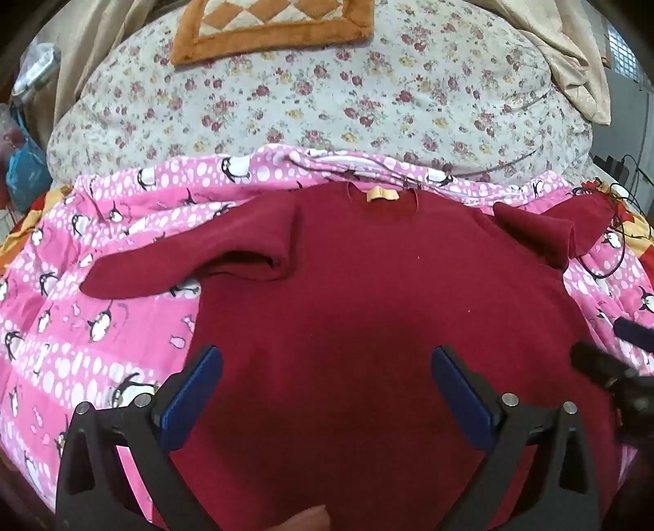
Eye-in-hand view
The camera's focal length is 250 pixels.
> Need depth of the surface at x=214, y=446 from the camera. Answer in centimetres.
10.7 centimetres, roughly.
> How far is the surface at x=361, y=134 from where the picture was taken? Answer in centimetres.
Depth: 36.2 centimetres.
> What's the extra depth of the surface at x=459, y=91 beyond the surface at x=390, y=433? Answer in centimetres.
It's 23.2 centimetres deeper.
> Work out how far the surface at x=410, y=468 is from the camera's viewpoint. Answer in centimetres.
The surface at x=410, y=468 sits about 10.0 centimetres away.
